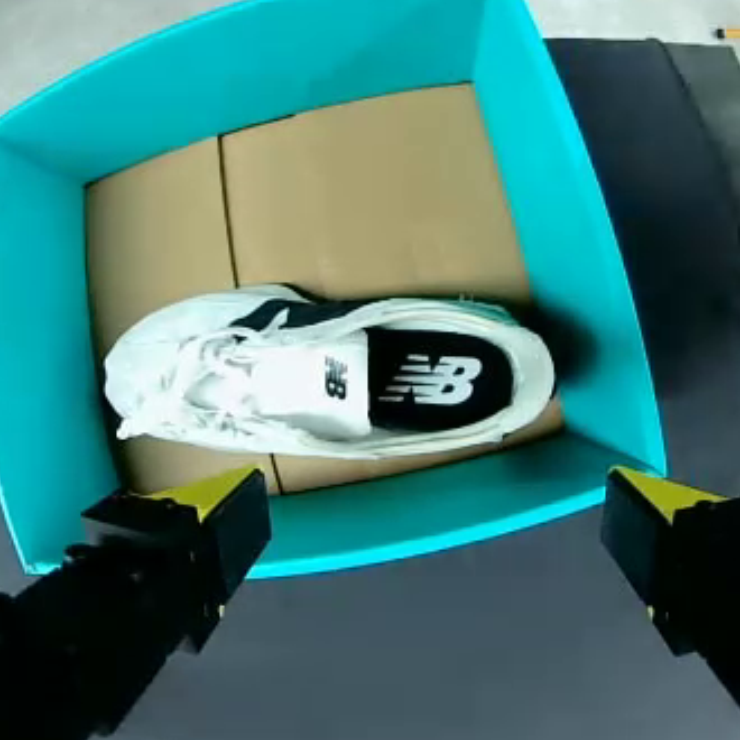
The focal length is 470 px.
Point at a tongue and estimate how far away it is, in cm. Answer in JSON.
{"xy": [310, 389], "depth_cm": 22.8}
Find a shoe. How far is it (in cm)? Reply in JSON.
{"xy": [261, 368], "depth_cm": 23.2}
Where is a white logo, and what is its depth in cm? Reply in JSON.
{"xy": [436, 384], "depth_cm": 27.8}
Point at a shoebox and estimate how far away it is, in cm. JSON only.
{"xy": [362, 133], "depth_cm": 34.2}
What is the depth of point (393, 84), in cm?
33.4
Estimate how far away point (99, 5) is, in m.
1.215
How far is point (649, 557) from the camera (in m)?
0.078
